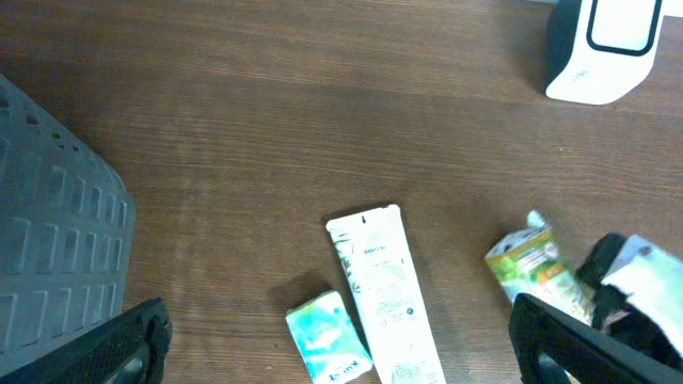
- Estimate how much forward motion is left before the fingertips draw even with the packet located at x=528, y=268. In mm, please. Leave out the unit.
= 181
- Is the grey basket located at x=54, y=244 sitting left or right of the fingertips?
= left
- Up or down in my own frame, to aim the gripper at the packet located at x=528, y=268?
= down
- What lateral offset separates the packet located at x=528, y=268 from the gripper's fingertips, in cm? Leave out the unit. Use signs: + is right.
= +17
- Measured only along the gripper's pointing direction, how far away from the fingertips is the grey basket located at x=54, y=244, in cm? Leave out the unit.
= 10
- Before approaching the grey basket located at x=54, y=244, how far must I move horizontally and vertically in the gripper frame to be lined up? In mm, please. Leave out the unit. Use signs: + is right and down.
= (-169, +44)
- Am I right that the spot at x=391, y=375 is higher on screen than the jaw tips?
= No
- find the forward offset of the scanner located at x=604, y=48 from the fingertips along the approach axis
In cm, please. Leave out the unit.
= 32
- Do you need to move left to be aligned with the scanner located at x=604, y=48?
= No
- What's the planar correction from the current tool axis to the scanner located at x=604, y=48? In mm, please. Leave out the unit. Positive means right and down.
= (+272, -50)
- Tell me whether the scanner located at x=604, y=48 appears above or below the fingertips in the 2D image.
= Above
